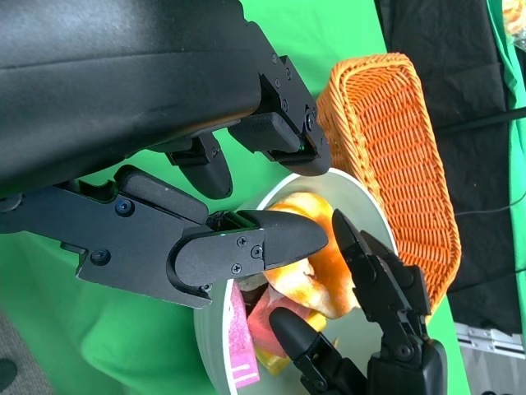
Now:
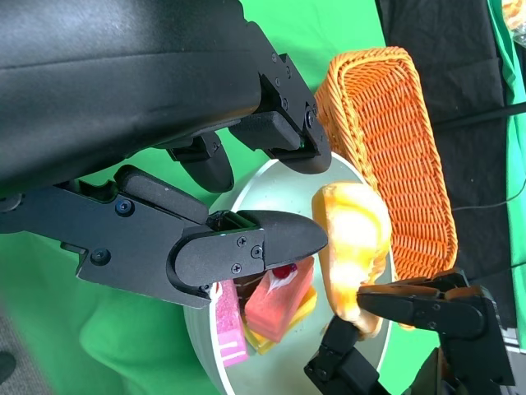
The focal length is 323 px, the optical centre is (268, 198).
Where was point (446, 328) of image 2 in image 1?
moved
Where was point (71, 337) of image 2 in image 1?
[73, 346]
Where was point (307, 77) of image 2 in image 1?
[309, 84]
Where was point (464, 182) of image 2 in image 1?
[467, 186]
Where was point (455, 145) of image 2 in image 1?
[457, 149]
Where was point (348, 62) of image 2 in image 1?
[349, 68]
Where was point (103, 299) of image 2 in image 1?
[106, 307]
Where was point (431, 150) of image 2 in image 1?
[434, 155]
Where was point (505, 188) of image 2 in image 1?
[508, 192]
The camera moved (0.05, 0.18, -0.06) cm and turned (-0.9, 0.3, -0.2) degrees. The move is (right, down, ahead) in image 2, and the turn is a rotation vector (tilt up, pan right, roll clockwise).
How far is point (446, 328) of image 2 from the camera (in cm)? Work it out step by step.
In image 1: it moved, so can't triangulate
Depth by eye ~ 18.0 cm
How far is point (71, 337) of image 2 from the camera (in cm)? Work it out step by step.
In image 1: (73, 346)
Lens distortion: small
Corrected for the turn = (73, 346) rotated by (0.9, -0.3, 0.2) degrees = (72, 340)
Disparity in y = 340 - 337 = 3 px, too small to triangulate
Depth by eye ~ 21.0 cm
